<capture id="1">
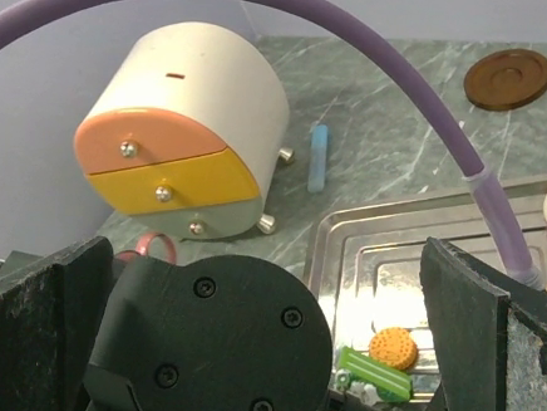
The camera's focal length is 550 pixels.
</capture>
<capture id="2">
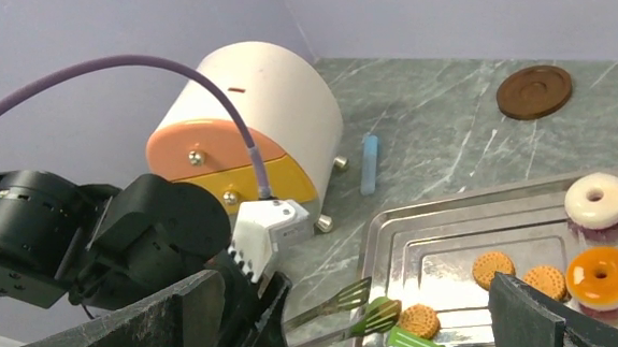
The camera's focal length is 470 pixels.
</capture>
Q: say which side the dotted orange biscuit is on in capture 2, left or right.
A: Right
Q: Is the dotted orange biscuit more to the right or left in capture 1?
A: Right
